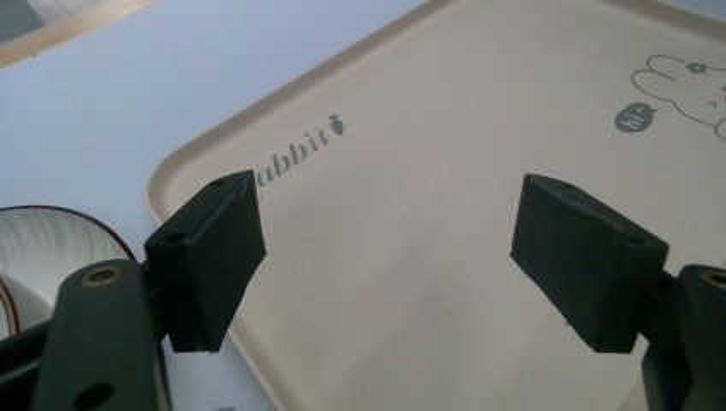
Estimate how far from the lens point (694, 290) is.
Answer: 6.5 cm from the camera.
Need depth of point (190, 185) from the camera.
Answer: It's roughly 23.3 cm from the lens.
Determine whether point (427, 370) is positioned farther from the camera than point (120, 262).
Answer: yes
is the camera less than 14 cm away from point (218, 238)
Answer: yes
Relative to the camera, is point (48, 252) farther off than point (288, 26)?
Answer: no
